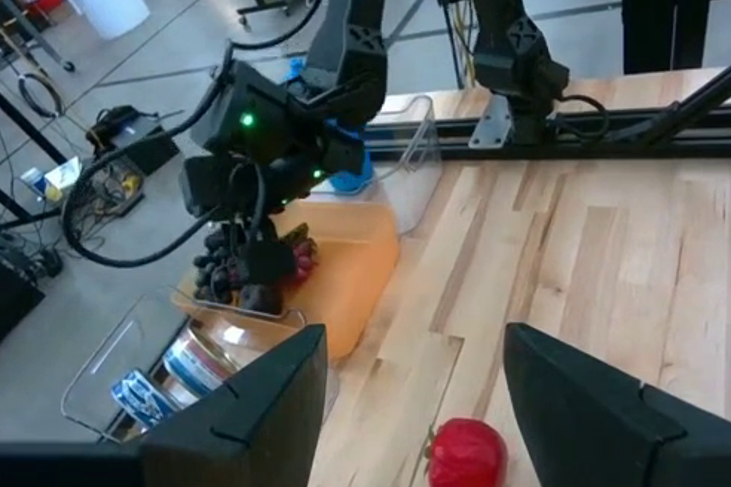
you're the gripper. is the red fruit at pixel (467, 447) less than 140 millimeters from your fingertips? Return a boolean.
False
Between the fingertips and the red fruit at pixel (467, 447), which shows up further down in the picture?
The red fruit at pixel (467, 447)
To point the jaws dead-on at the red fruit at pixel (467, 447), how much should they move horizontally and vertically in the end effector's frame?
Right 61 millimeters and down 209 millimeters
